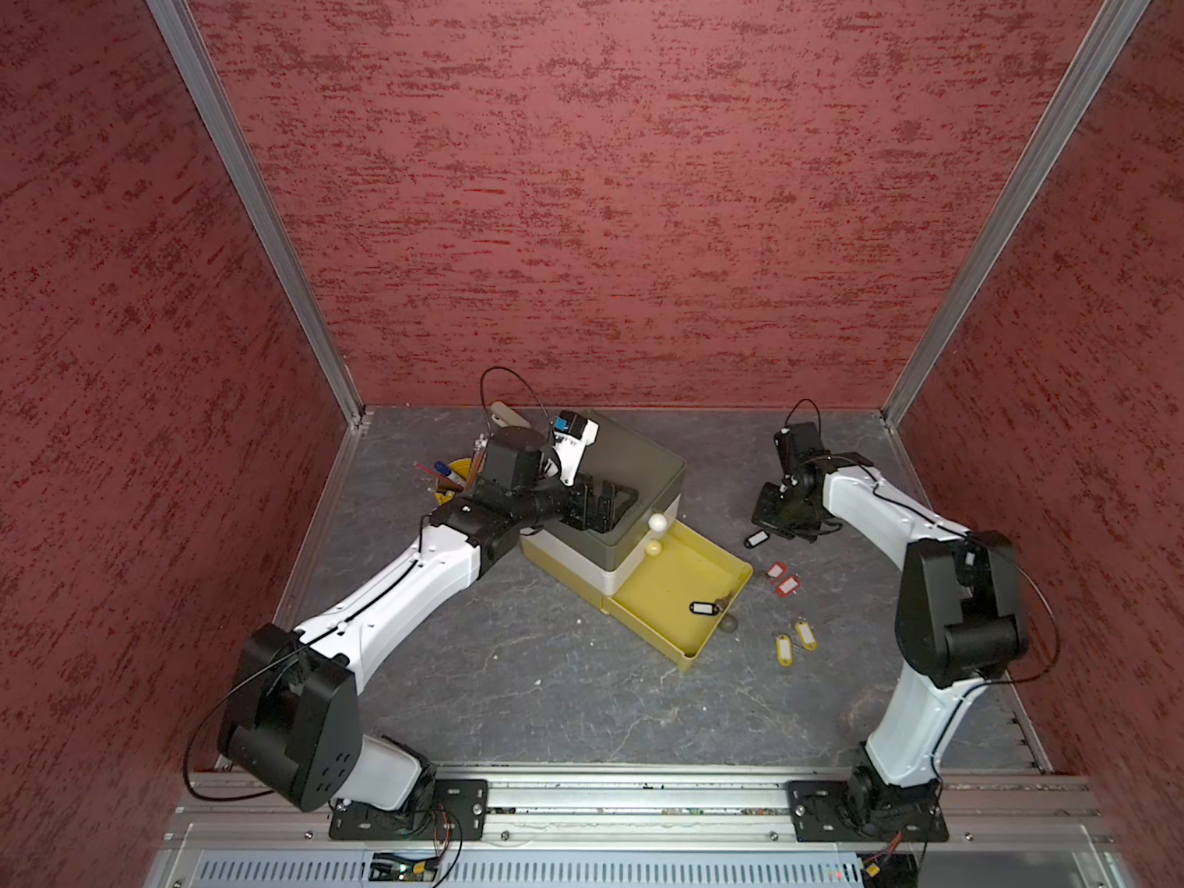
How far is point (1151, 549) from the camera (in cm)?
68.9
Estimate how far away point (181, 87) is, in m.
0.76
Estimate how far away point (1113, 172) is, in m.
0.74
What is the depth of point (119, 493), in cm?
66.1
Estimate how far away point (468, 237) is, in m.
0.96
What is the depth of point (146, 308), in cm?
69.8
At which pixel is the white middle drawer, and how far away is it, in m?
(567, 552), 0.847 m
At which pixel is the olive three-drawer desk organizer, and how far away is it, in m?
(595, 564), 0.828 m
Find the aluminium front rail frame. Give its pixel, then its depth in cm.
(547, 829), 74.4 cm
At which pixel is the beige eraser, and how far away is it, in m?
(501, 414), 1.184 m
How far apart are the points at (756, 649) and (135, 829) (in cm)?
85.8
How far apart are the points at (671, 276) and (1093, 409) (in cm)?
65.3
